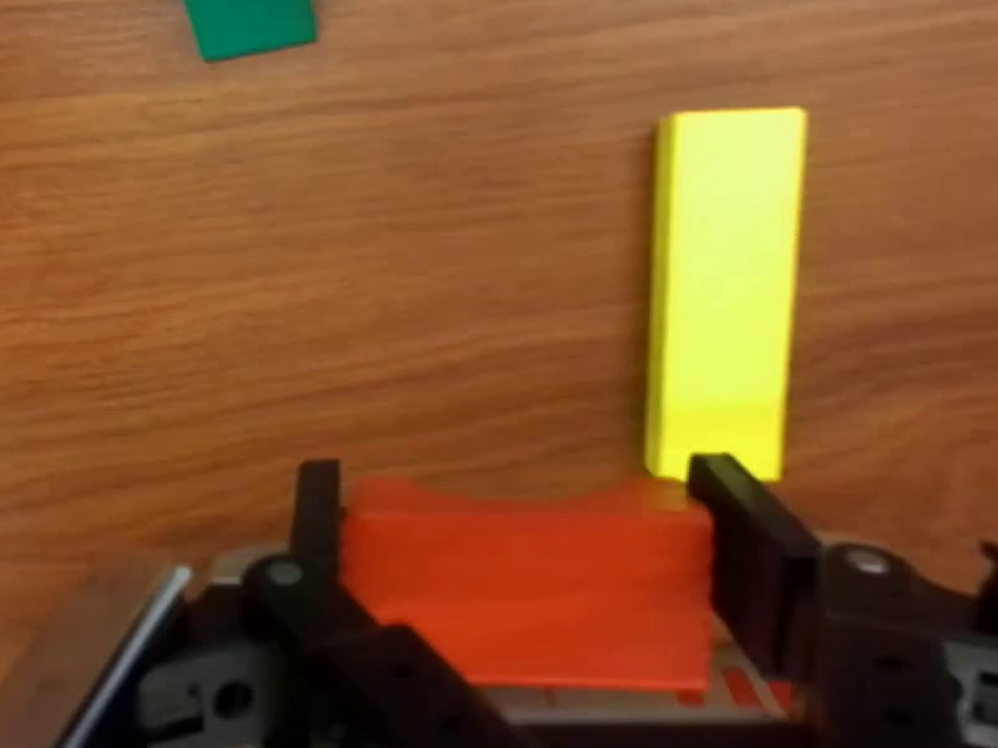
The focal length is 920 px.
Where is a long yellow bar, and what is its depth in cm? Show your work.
Location: (726, 286)
Endpoints: (650, 291), (795, 296)
Size in the image = √((795 - 650)² + (296 - 291)²) = 145 px
Physical size ≈ 3.3 cm
Depth = focal length × physical size / size in the image = 920 × 3.3 / 145 = 20.9 cm
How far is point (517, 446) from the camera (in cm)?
25.3
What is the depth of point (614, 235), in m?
0.240
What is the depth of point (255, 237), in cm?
24.4
